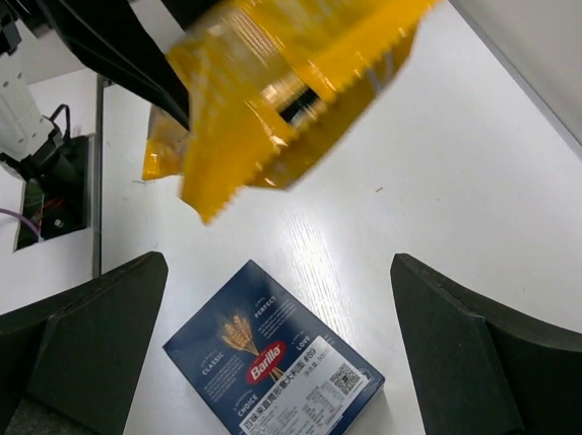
- the spot at pixel (289, 305) z distance from camera: 43 cm
- the spot at pixel (494, 69) z distance from camera: 66 cm
- the spot at pixel (464, 33) z distance from camera: 72 cm
- the spot at pixel (402, 314) z distance from camera: 13 cm
- the spot at pixel (501, 293) z distance from camera: 48 cm
- the spot at pixel (22, 411) z distance from camera: 7 cm
